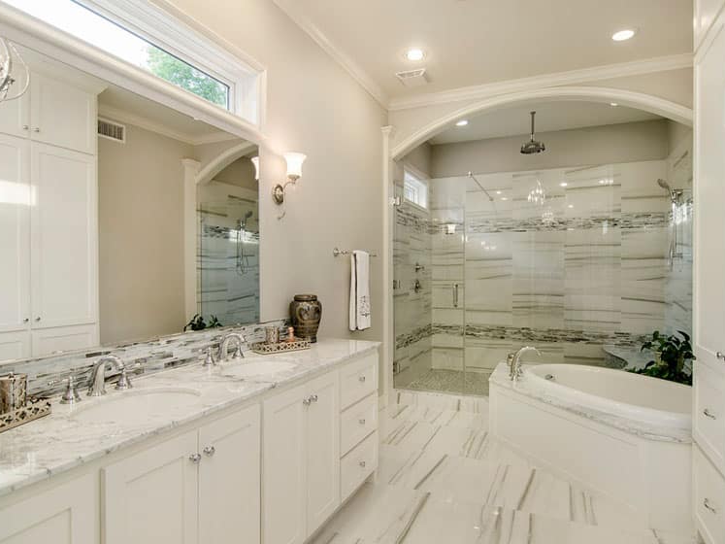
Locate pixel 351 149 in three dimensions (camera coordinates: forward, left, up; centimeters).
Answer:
(340, 8, 97)

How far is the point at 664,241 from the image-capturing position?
14.7ft

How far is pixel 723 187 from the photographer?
69.3 inches

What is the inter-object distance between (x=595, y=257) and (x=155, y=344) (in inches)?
181

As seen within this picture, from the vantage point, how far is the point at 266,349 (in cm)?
221

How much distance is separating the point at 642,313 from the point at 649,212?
1.06 meters

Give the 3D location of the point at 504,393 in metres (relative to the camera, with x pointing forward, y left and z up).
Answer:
(3.14, -1.03, -0.88)

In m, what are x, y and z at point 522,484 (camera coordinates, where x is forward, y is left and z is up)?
(2.58, -0.96, -1.27)

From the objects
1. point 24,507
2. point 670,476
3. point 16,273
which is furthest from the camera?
point 670,476

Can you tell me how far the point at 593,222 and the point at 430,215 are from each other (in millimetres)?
1820

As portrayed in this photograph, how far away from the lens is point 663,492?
2189mm

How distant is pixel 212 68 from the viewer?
7.01 ft

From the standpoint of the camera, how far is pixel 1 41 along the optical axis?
1.28 m

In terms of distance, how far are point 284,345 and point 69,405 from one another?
1083 millimetres

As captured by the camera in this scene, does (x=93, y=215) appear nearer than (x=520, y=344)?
Yes

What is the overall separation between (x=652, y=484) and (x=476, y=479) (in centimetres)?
91

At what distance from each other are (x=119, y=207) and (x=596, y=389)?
11.6 ft

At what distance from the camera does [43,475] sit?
88cm

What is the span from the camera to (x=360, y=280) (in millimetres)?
3291

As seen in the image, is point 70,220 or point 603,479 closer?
point 70,220

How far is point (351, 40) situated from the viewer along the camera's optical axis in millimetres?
2990

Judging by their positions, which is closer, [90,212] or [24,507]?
[24,507]

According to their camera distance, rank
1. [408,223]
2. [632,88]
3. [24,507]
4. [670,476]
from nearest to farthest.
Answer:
[24,507], [670,476], [632,88], [408,223]
